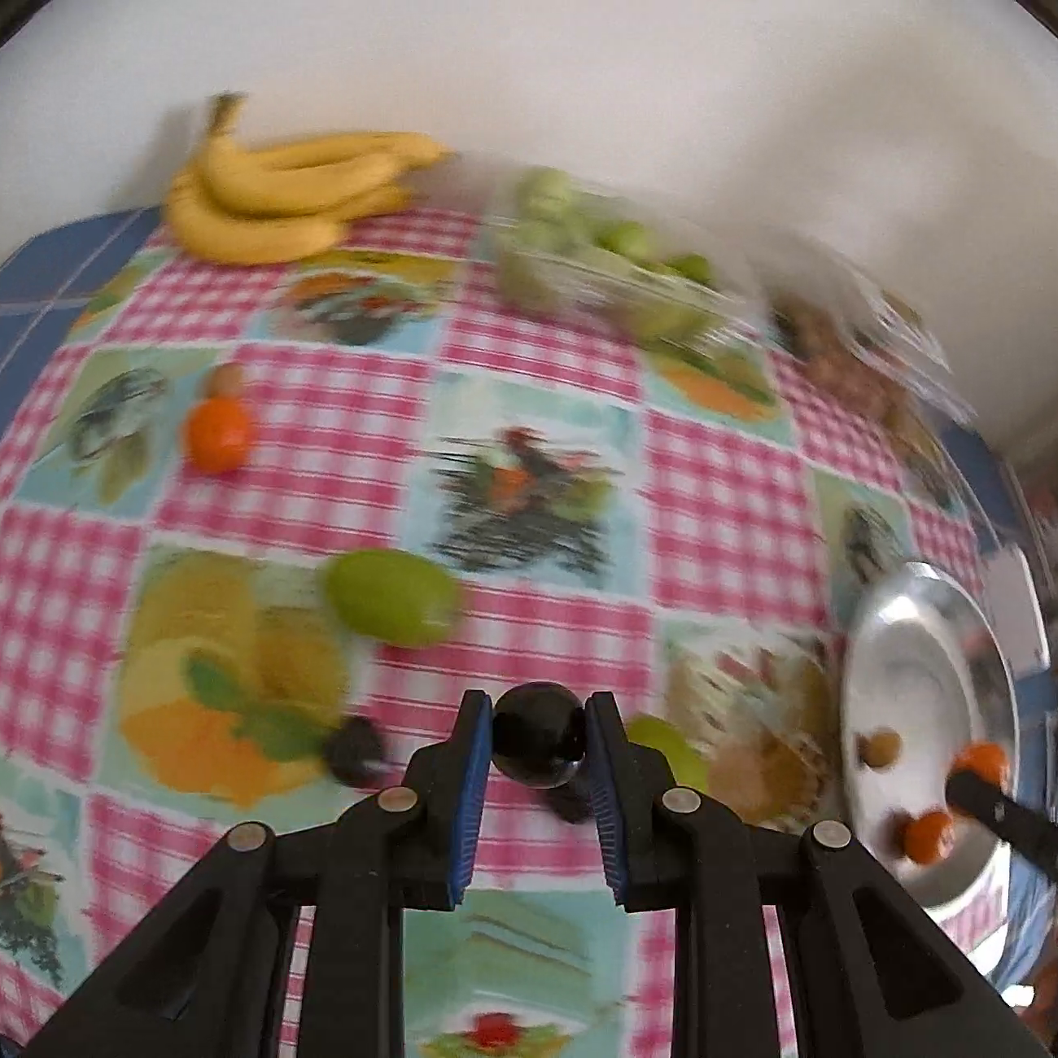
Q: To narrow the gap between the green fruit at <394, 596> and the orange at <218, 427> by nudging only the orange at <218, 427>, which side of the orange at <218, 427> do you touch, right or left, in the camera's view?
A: left
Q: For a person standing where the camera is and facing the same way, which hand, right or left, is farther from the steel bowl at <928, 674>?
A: left
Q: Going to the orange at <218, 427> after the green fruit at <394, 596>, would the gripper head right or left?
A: left
